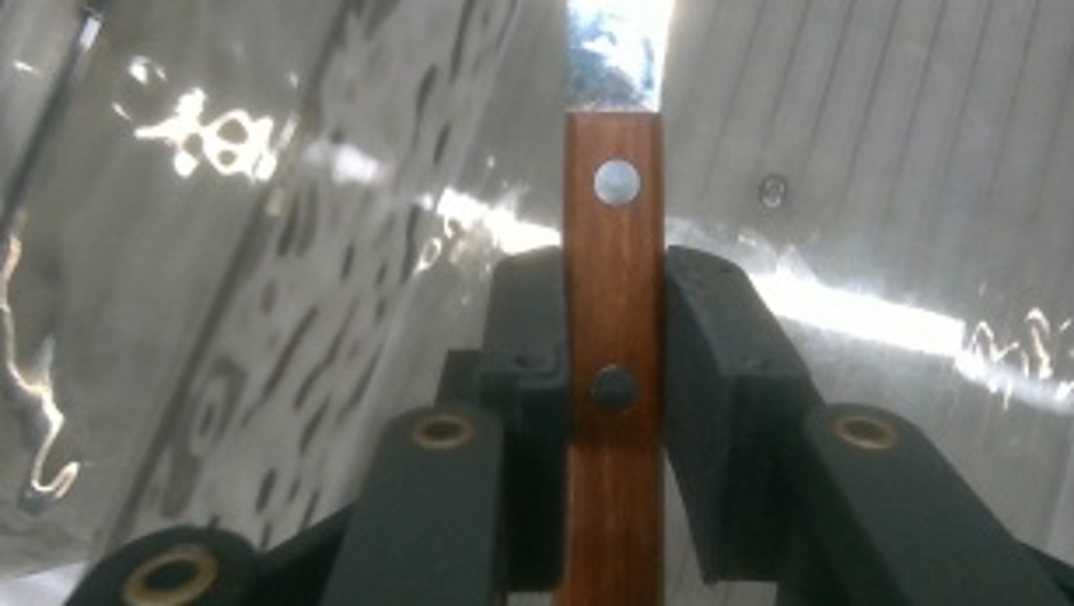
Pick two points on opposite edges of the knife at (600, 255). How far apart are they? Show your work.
Real span ≈ 1.2 cm
Edges: (564, 255), (659, 255)
Span in pixels = 659 − 564 = 95 px
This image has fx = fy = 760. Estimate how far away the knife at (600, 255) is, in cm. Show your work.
Depth = focal length × real span / span in pixels = 760 × 1.2 / 95 = 9.6 cm
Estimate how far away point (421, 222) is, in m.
0.174
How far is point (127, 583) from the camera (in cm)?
5.5
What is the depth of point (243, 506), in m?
0.133
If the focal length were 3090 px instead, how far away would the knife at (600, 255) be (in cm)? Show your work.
Depth = focal length × real span / span in pixels = 3090 × 1.2 / 95 = 39.0 cm
